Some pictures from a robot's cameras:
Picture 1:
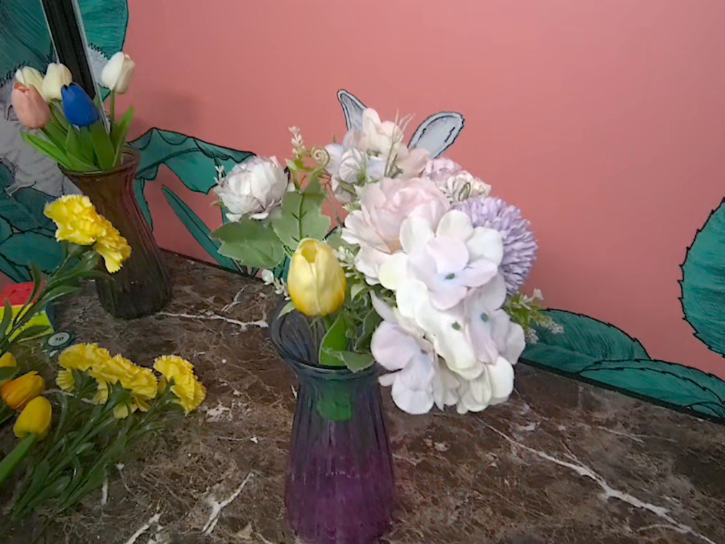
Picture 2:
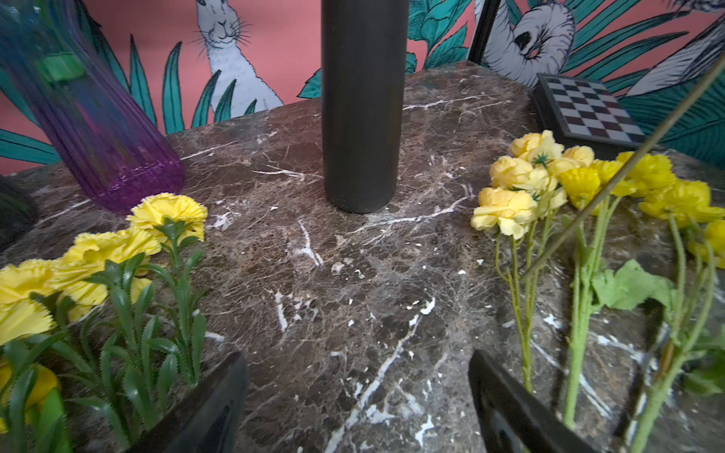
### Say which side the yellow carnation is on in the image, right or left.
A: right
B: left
A

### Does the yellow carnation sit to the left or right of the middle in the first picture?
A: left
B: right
A

